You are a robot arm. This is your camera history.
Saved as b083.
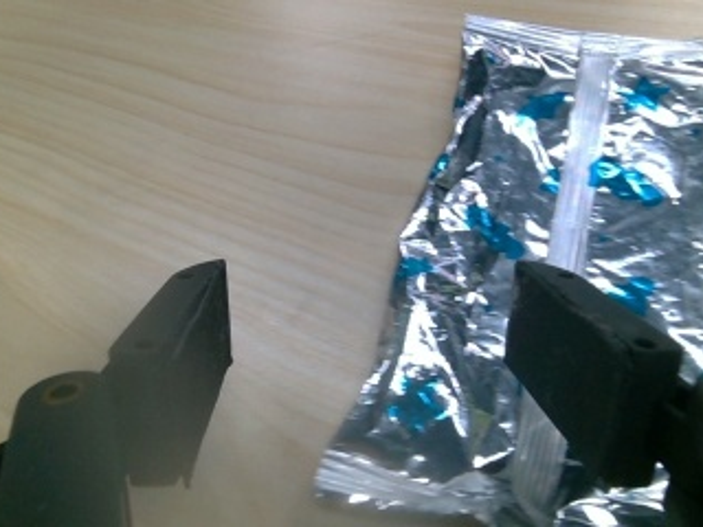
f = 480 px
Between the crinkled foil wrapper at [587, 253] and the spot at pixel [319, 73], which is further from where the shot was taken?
The spot at pixel [319, 73].

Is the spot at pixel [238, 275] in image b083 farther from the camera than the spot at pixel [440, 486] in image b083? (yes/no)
Yes.

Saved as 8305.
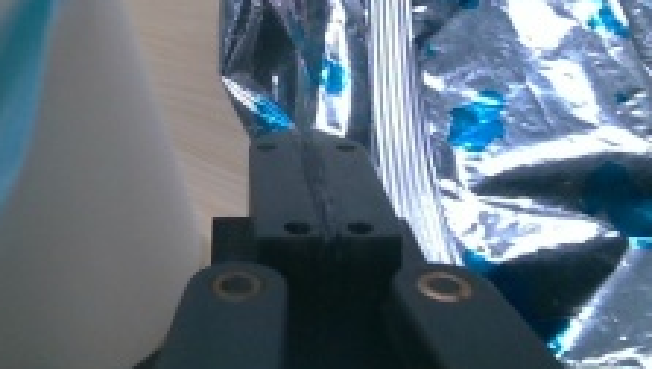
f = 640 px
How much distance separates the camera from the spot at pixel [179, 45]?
About 0.472 m.

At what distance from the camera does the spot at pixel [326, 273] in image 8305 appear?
About 0.079 m.

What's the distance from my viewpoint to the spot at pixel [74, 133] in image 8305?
About 0.209 m.

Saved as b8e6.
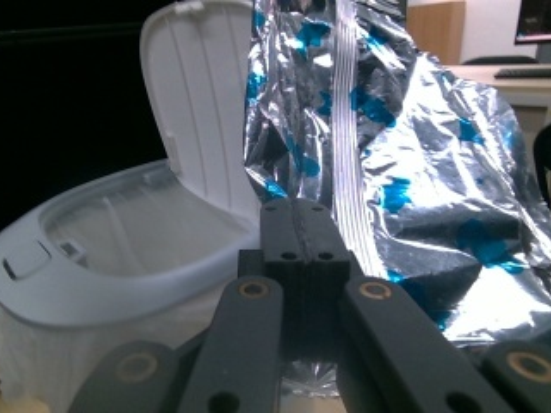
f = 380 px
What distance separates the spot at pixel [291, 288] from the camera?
About 0.079 m.

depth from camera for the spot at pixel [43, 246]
About 0.211 m.

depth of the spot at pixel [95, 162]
About 1.268 m.

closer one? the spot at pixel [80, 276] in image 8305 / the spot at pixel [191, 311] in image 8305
The spot at pixel [191, 311] in image 8305.

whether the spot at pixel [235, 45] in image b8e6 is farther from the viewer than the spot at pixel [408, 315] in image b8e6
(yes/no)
Yes.

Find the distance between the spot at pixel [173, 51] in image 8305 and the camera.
About 0.466 m.

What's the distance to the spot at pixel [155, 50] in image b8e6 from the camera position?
About 0.293 m.

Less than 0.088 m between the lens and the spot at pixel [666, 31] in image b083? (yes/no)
No.

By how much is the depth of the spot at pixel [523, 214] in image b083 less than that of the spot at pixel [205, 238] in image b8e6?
0.223 m.

